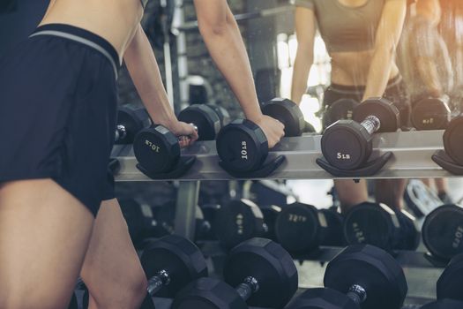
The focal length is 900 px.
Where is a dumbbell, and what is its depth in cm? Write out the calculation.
Location: (168, 144)
Edges: (138, 160), (220, 109)
Size in pixels = √((220 − 138)² + (160 − 109)²) = 97 px
Real size ≈ 22.0 cm
Distance from the camera = focal length × real size ÷ size in pixels = 900 × 22.0 ÷ 97 = 204.1 cm
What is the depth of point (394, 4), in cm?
233.8
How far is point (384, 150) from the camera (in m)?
1.941
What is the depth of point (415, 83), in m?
2.474
